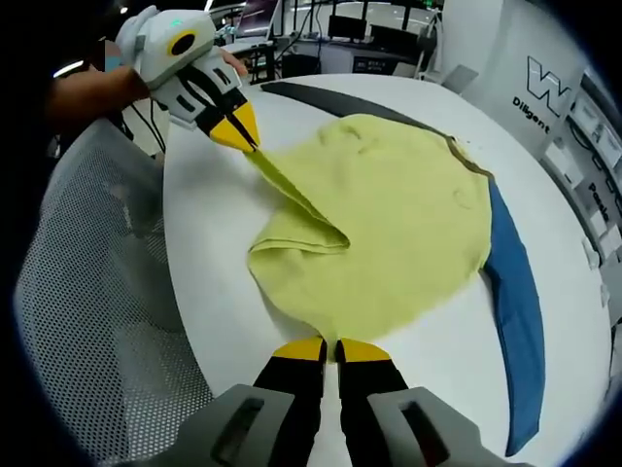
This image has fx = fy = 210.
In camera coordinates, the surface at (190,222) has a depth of 19.8 centimetres.
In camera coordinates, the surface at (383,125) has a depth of 30.8 centimetres.
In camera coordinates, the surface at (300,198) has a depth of 19.1 centimetres.
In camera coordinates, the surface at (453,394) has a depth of 12.3 centimetres.
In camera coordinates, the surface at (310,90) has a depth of 40.1 centimetres.
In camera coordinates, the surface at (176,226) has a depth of 19.5 centimetres.
